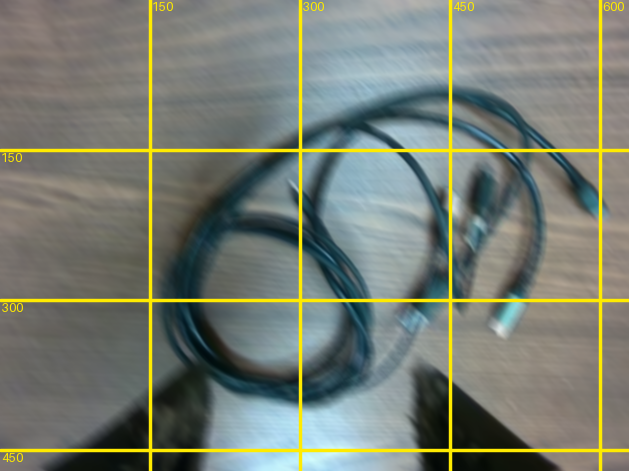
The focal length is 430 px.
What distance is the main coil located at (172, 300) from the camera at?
0.25 m
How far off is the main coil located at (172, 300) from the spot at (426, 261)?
0.16 m
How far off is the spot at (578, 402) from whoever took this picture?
0.30 m
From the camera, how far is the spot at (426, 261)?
0.27 m
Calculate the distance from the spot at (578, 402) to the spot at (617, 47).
0.24 m
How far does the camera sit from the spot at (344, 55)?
0.24 m
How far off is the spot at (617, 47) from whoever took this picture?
0.26 m
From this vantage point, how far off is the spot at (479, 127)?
0.26 m
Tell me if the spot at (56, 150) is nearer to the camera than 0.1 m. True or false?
False
